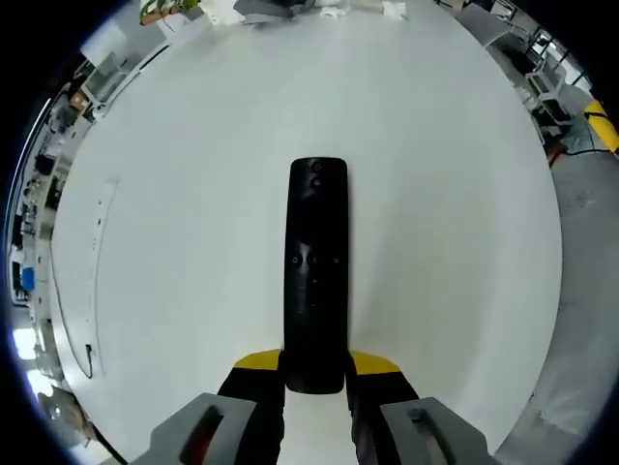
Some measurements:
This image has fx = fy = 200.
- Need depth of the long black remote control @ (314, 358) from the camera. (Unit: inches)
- 4.0 in
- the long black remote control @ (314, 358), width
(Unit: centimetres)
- 3.4 cm
